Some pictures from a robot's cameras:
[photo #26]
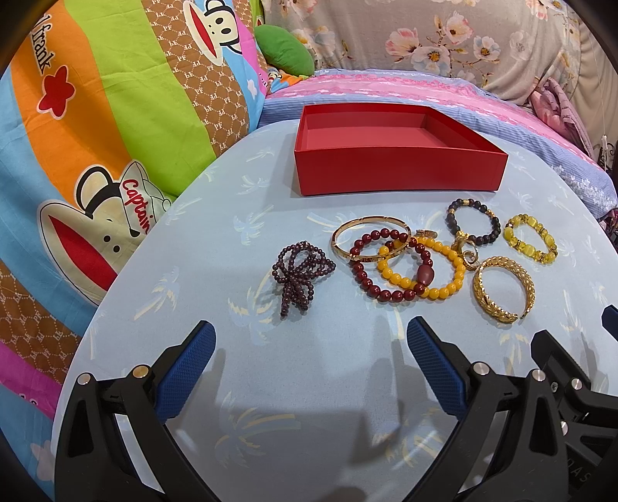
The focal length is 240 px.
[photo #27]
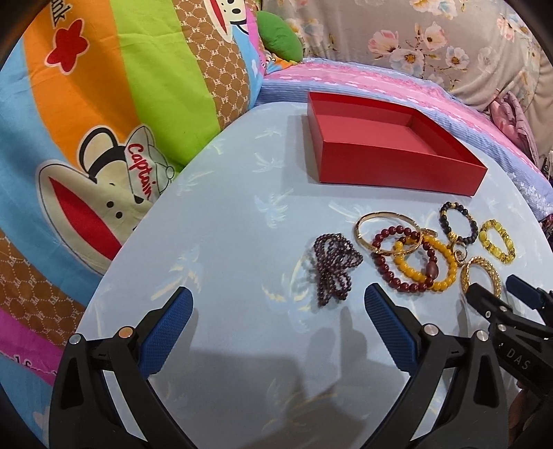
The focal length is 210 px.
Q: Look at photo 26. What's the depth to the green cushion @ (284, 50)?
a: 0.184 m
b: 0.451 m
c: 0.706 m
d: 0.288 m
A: c
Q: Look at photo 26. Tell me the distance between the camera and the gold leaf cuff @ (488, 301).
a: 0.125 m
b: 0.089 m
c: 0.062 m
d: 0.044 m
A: a
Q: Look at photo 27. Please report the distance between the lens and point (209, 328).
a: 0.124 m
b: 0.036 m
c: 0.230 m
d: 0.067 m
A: a
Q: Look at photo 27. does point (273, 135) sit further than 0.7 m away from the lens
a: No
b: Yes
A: a
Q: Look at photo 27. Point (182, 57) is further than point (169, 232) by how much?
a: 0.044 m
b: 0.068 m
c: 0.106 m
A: a
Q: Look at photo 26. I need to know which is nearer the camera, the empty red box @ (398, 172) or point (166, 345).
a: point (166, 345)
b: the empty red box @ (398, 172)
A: a
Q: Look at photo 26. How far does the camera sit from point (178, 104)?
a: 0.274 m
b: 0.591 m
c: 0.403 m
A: a
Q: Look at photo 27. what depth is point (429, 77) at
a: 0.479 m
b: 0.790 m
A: b
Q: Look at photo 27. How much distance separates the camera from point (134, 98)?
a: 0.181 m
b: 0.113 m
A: a
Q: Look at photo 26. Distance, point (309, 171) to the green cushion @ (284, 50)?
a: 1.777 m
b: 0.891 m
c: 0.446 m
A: b
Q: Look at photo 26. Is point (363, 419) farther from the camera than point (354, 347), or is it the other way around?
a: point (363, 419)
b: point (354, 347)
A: b
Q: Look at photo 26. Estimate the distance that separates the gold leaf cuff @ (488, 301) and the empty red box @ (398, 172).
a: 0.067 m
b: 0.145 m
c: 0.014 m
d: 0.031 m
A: b
